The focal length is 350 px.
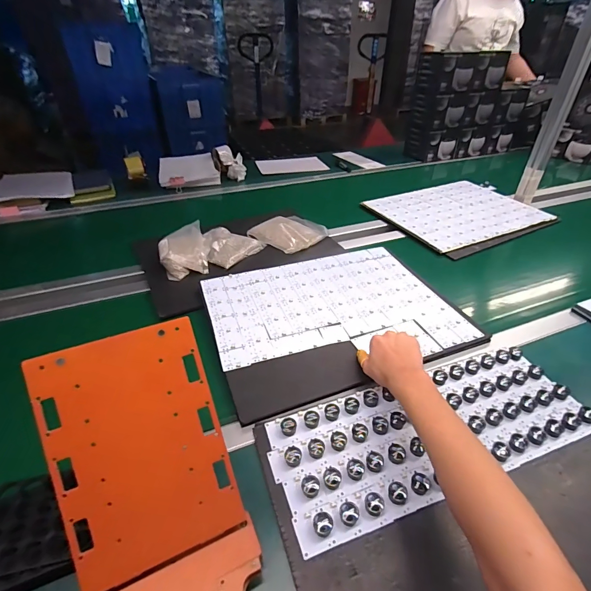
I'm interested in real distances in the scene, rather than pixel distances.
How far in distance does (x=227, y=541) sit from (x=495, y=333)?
0.576 meters

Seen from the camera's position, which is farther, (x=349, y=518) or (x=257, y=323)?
(x=257, y=323)

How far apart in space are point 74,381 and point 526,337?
731mm

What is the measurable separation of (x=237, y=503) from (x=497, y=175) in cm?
182.6

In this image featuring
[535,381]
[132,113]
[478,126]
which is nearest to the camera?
[535,381]

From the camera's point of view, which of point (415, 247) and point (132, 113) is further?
point (132, 113)

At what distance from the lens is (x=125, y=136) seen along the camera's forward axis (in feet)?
7.029

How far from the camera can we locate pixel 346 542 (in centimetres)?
40.0

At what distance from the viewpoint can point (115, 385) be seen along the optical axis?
0.359 meters

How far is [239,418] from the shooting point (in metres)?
0.524

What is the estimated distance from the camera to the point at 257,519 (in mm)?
420

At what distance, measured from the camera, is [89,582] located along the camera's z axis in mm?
330

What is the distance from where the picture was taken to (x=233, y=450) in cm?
48.8

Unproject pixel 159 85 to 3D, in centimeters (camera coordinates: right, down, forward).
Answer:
(-80.0, -123.5, 206.2)

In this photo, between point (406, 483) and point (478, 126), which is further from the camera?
point (478, 126)

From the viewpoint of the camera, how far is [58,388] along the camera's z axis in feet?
1.126

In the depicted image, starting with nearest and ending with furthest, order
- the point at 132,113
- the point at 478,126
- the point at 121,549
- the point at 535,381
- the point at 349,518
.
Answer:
the point at 121,549 → the point at 349,518 → the point at 535,381 → the point at 478,126 → the point at 132,113

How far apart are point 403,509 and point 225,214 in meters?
1.124

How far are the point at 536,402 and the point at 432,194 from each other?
2.734 feet

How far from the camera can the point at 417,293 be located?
75.7cm

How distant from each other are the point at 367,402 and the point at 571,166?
5.384 feet

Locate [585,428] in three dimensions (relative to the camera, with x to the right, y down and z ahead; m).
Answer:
(0.421, 0.193, 0.506)

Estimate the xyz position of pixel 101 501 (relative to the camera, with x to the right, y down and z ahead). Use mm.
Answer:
(-189, 201, 341)
